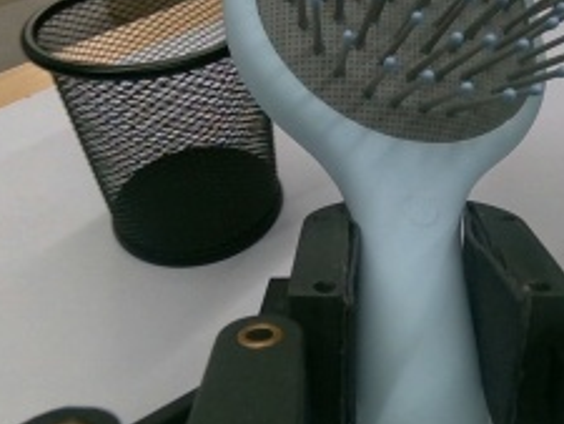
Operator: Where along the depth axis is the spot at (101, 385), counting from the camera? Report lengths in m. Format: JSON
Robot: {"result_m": 0.210}
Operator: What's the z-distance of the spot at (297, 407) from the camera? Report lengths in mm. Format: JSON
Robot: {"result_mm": 58}
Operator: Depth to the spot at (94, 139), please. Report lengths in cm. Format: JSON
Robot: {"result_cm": 21.8}
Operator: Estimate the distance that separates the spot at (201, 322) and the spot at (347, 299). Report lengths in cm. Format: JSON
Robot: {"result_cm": 15.8}
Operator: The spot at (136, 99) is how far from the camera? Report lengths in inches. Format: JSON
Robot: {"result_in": 7.7}
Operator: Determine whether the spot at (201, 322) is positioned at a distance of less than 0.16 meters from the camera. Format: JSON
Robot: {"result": false}
